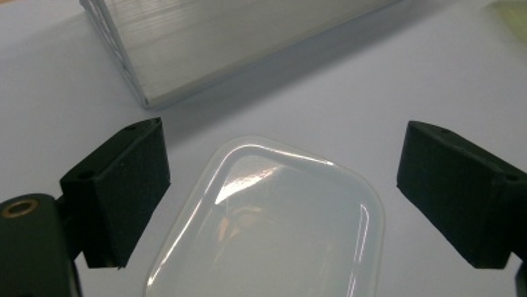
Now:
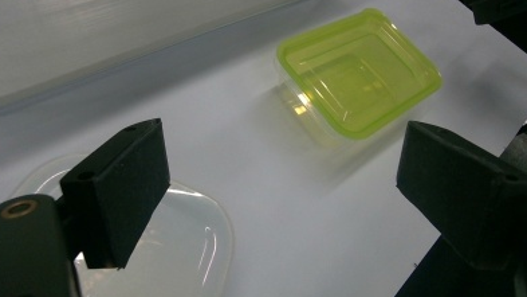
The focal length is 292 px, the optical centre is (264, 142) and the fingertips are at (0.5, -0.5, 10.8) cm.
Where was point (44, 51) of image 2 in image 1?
[186, 58]
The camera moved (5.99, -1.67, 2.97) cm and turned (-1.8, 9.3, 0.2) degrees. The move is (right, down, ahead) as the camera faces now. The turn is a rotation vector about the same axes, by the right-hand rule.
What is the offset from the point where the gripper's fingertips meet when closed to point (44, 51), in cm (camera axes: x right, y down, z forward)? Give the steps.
Same point in image 1: (186, 58)
Lens distortion: small
Without the rotation = (186, 58) rotated by (1.8, -9.3, -0.2) degrees = (131, 43)
Parallax in x = 131 - 44 = 87 px
Pixels from centre = 131 - 264 = -133 px
Depth = (focal length · move right - pixels from centre · move ahead) / parallax = (292 · 5.99 - (-133) · 2.97) / 87 = (1749.08 - (-395.01)) / 87 = 2144.09 / 87 = 24.6 cm
Right of the camera ≈ -18.7 cm
Down from the camera ≈ -7.7 cm
From the fingertips = (right, down, depth) - fingertips = (-18.7, -7.7, 24.6) - (0.5, -0.5, 10.8) = (-19.2, -7.2, 13.8) cm
Between the fingers? no
